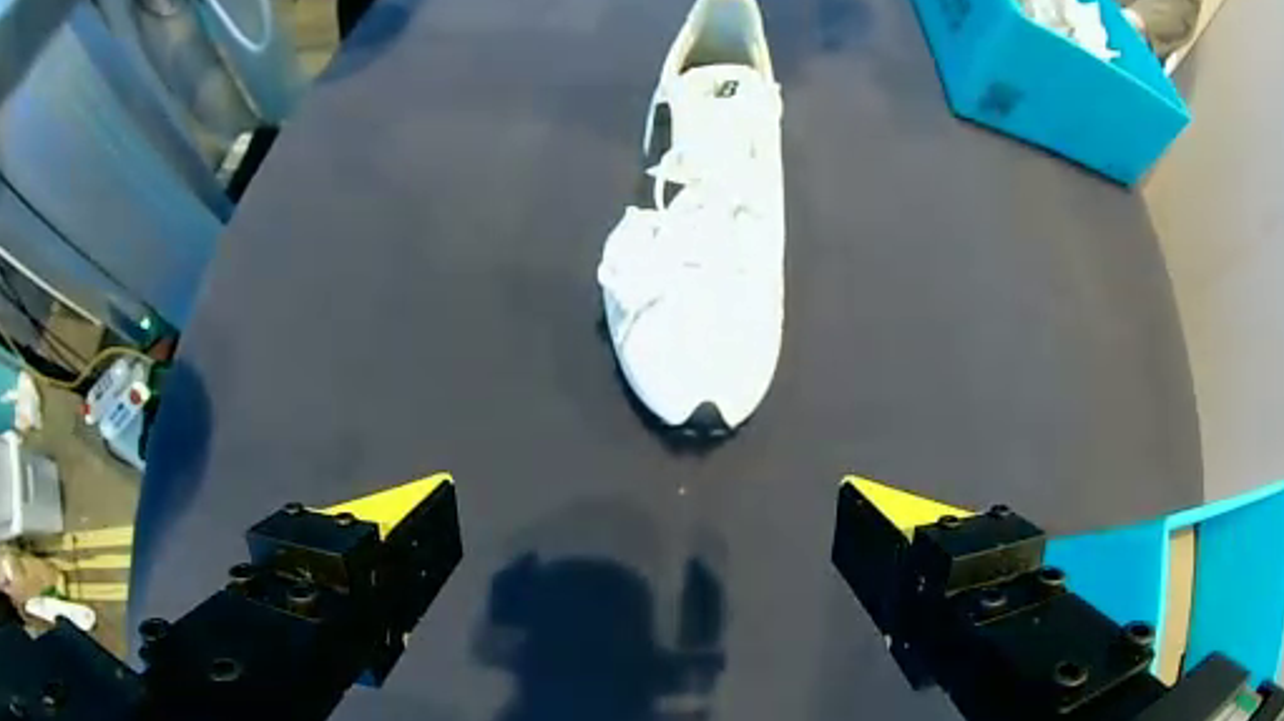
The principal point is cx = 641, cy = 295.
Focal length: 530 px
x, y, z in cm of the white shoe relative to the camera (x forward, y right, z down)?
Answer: (27.4, 2.1, -1.1)
